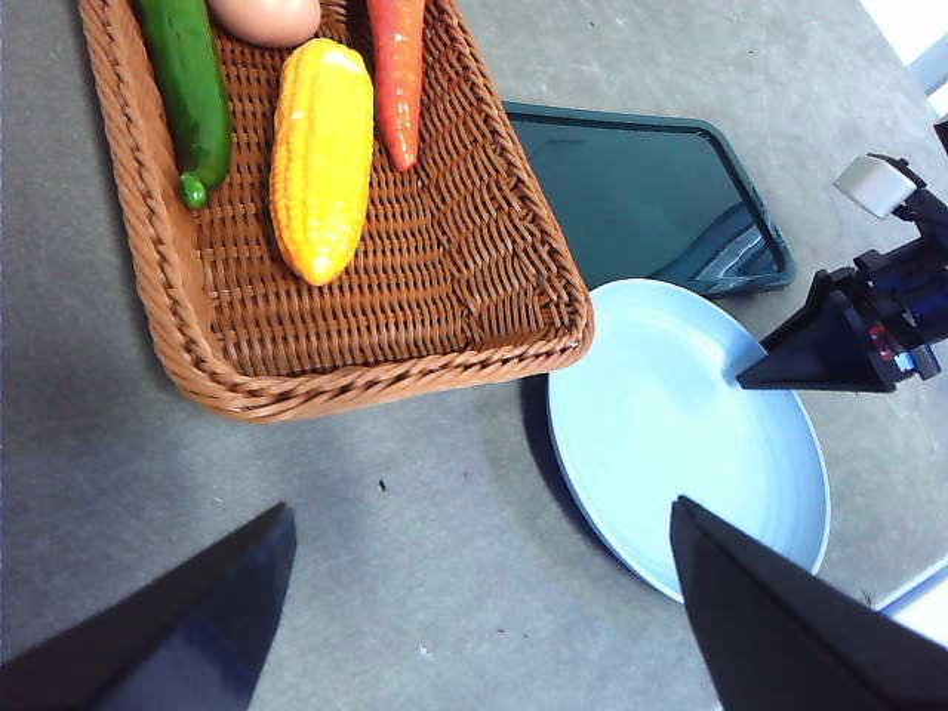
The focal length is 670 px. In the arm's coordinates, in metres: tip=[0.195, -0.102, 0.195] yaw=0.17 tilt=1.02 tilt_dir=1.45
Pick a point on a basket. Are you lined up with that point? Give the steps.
Basket: pixel (504, 283)
Going straight down, the gripper lands at: (291, 676)
Gap right in the image: about 0.071 m
Gap up in the image: about 0.186 m
Image right, in the arm's axes = (cos(yaw), sin(yaw)) = (cos(0.17), sin(0.17)) = (0.986, 0.169)
Image up, in the arm's axes = (-sin(yaw), cos(yaw)) = (-0.169, 0.986)
Move = gap right * image right + gap up * image up = 0.071 * (0.986, 0.169) + 0.186 * (-0.169, 0.986) = (0.039, 0.195) m
Target = tip + move = (0.195, -0.102) + (0.039, 0.195) = (0.234, 0.093) m
Length of the move = sqrt(0.039^2 + 0.195^2) = 0.199 m
Lined up (within 0.02 m)? 0.199 >= 0.02, so no
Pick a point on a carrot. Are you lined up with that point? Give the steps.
Carrot: pixel (396, 76)
Going straight down, the gripper lands at: (291, 676)
Gap right in the image: about -0.002 m
Gap up in the image: about 0.295 m
Image right, in the arm's axes = (cos(yaw), sin(yaw)) = (cos(0.17), sin(0.17)) = (0.986, 0.169)
Image up, in the arm's axes = (-sin(yaw), cos(yaw)) = (-0.169, 0.986)
Move = gap right * image right + gap up * image up = -0.002 * (0.986, 0.169) + 0.295 * (-0.169, 0.986) = (-0.052, 0.291) m
Target = tip + move = (0.195, -0.102) + (-0.052, 0.291) = (0.143, 0.189) m
Length of the move = sqrt((-0.052)^2 + 0.291^2) = 0.296 m
Lined up (within 0.02 m)? 0.296 >= 0.02, so no
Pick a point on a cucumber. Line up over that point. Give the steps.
Cucumber: pixel (190, 92)
Going straight down, the gripper lands at: (291, 676)
Gap right in the image: about -0.095 m
Gap up in the image: about 0.234 m
Image right, in the arm's axes = (cos(yaw), sin(yaw)) = (cos(0.17), sin(0.17)) = (0.986, 0.169)
Image up, in the arm's axes = (-sin(yaw), cos(yaw)) = (-0.169, 0.986)
Move = gap right * image right + gap up * image up = -0.095 * (0.986, 0.169) + 0.234 * (-0.169, 0.986) = (-0.133, 0.215) m
Target = tip + move = (0.195, -0.102) + (-0.133, 0.215) = (0.062, 0.113) m
Length of the move = sqrt((-0.133)^2 + 0.215^2) = 0.253 m
Lined up before moving (within 0.02 m)? 0.253 >= 0.02, so no
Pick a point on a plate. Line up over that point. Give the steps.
Plate: pixel (667, 430)
Going straight down, the gripper lands at: (291, 676)
Gap right in the image: about 0.203 m
Gap up in the image: about 0.149 m
Image right, in the arm's axes = (cos(yaw), sin(yaw)) = (cos(0.17), sin(0.17)) = (0.986, 0.169)
Image up, in the arm's axes = (-sin(yaw), cos(yaw)) = (-0.169, 0.986)
Move = gap right * image right + gap up * image up = 0.203 * (0.986, 0.169) + 0.149 * (-0.169, 0.986) = (0.175, 0.181) m
Target = tip + move = (0.195, -0.102) + (0.175, 0.181) = (0.370, 0.079) m
Length of the move = sqrt(0.175^2 + 0.181^2) = 0.252 m
Lined up before moving (within 0.02 m)? 0.252 >= 0.02, so no
